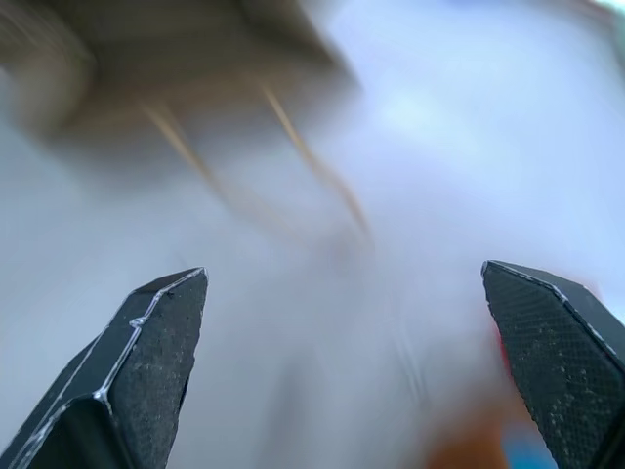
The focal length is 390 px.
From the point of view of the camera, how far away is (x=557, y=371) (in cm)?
7.0

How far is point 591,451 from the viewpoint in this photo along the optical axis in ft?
0.21

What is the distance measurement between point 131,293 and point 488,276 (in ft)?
0.28

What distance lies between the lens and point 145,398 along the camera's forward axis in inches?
2.57

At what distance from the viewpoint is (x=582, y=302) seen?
7.0cm

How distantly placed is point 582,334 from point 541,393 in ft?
0.06

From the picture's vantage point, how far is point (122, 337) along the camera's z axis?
64 millimetres

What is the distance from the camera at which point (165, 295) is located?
7.6 centimetres

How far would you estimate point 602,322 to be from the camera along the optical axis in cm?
6.5

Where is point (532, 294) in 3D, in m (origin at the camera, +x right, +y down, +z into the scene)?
(0.046, 0.012, 0.079)

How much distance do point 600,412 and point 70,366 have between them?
8.5 centimetres

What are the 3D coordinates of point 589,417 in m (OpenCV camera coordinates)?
(0.047, 0.030, 0.063)

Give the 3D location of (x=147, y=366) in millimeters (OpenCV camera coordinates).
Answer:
(-28, 23, 67)

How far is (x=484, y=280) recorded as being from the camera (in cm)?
10.4

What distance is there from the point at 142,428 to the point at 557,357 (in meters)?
0.07

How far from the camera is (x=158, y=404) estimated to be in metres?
0.07
